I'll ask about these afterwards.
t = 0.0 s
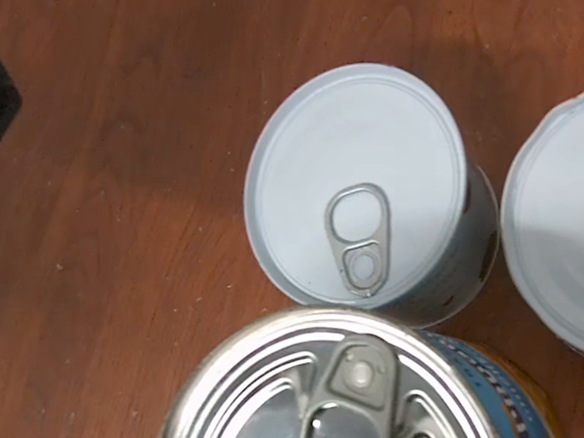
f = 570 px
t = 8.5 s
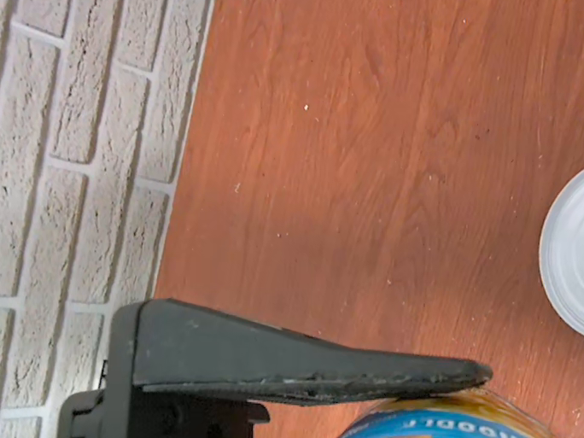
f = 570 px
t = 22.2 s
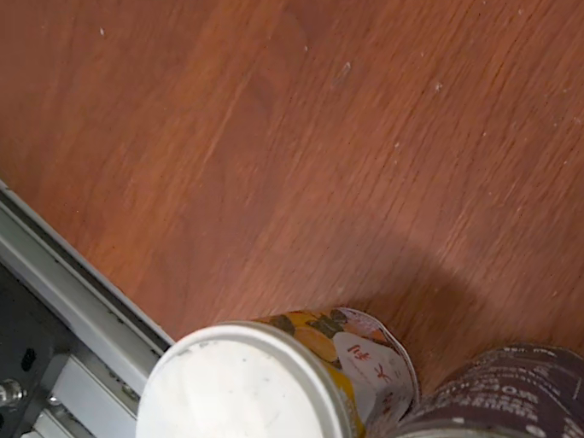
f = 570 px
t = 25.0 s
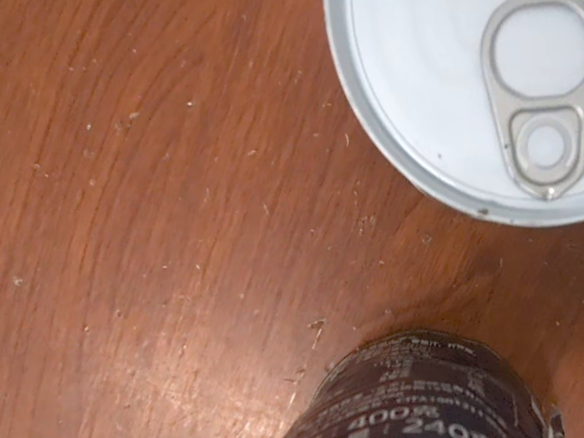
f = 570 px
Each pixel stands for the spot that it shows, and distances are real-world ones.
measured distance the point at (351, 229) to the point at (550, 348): 6.6 cm
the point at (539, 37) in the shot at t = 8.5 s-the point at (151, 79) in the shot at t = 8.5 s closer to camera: the point at (539, 37) in the shot at t = 8.5 s
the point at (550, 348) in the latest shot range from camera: 15.1 cm
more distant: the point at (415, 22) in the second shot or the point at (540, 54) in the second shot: the point at (415, 22) in the second shot
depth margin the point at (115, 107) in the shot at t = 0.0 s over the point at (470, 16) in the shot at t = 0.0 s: 9.4 cm
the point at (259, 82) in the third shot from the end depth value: 58.3 cm
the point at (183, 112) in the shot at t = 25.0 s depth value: 18.1 cm
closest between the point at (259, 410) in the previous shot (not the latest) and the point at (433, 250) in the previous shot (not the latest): the point at (259, 410) in the previous shot (not the latest)
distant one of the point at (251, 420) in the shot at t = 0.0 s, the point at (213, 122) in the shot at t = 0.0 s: the point at (213, 122) in the shot at t = 0.0 s
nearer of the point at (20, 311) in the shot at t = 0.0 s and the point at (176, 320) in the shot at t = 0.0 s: the point at (176, 320) in the shot at t = 0.0 s
